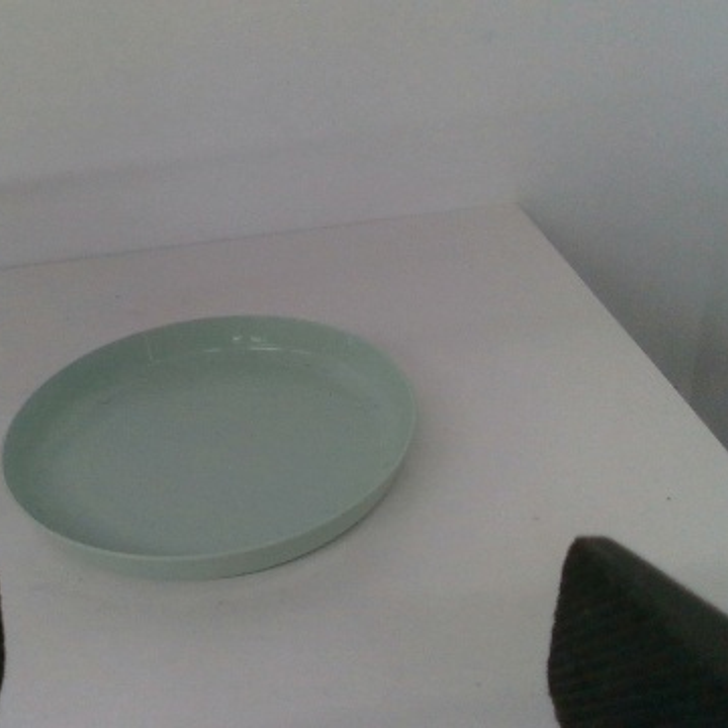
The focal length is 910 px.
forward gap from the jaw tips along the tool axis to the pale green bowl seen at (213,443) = 11.3 in
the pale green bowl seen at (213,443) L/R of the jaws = left
